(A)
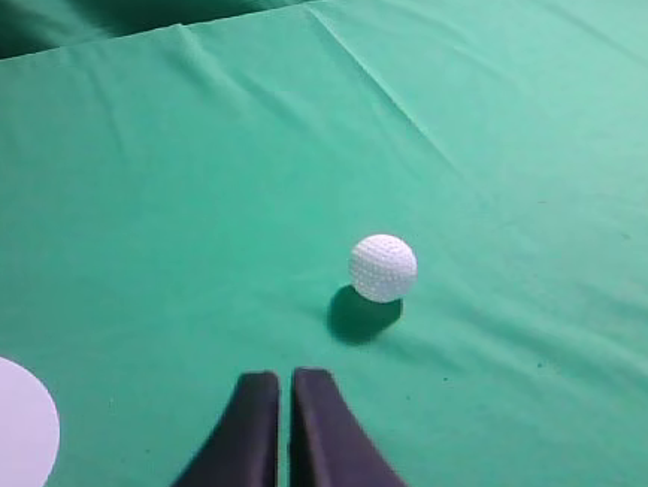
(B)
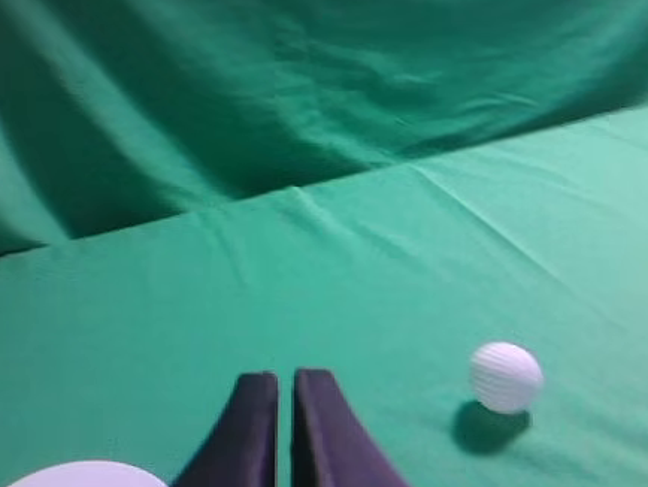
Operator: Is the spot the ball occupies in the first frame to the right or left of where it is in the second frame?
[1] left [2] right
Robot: 1
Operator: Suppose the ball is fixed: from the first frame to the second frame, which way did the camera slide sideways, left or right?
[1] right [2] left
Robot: 2
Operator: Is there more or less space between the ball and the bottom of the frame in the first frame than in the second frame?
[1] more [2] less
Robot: 1
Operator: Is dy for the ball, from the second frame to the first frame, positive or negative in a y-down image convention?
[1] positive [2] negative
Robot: 2
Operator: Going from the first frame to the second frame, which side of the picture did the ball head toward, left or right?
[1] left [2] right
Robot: 2
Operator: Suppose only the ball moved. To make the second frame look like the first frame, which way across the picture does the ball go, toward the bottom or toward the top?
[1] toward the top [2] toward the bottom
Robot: 1
